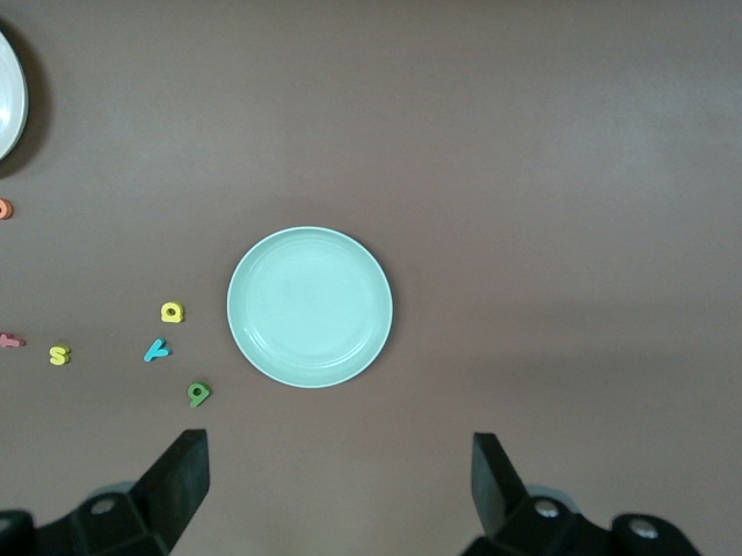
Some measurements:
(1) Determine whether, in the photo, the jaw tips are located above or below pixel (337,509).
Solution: The jaw tips appear above pixel (337,509) in the photo.
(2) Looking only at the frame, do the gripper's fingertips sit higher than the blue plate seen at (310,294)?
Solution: No.
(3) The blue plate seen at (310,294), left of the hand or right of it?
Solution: I'd say left.
